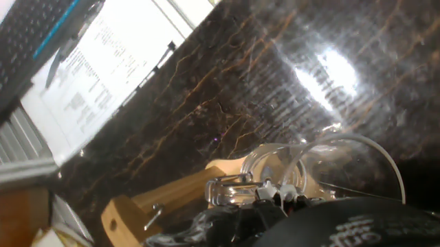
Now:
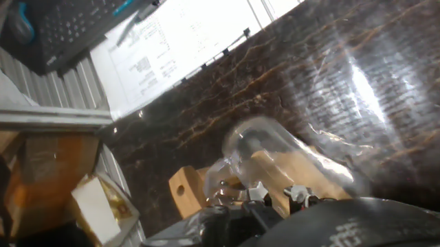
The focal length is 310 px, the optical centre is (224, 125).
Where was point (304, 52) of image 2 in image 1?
[230, 53]
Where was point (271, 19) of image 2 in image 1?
[192, 28]
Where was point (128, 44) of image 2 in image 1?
[58, 84]
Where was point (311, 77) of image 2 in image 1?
[243, 77]
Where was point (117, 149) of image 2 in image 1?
[68, 195]
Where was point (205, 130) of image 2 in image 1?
[154, 153]
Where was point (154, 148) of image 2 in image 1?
[106, 185]
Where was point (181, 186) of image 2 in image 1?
[113, 221]
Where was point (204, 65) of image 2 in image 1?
[138, 88]
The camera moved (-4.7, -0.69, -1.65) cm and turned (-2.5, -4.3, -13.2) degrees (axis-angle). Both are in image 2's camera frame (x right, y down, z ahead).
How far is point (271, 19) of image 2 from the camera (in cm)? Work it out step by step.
Match in image 1: (192, 28)
Lens distortion: small
Without the rotation = (192, 28) rotated by (2.5, 4.3, 13.2) degrees = (240, 11)
Disparity in x = 240 - 271 = -31 px
Pixels from centre = 240 - 224 = 16 px
Depth = (focal length · move right - pixels from centre · move ahead) / disparity = (310 · (-4.7) - 16 · (-1.65)) / (-31) = (-1457 - (-26.4)) / (-31) = -1430.6 / (-31) = 46.1 cm
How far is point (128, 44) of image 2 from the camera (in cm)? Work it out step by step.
Match in image 1: (58, 84)
Lens distortion: small
Without the rotation = (58, 84) rotated by (2.5, 4.3, 13.2) degrees = (100, 39)
Disparity in x = 100 - 128 = -28 px
Pixels from centre = 100 - 224 = -124 px
Depth = (focal length · move right - pixels from centre · move ahead) / disparity = (310 · (-4.7) - (-124) · (-1.65)) / (-28) = (-1457 - 204.6) / (-28) = -1661.6 / (-28) = 59.3 cm
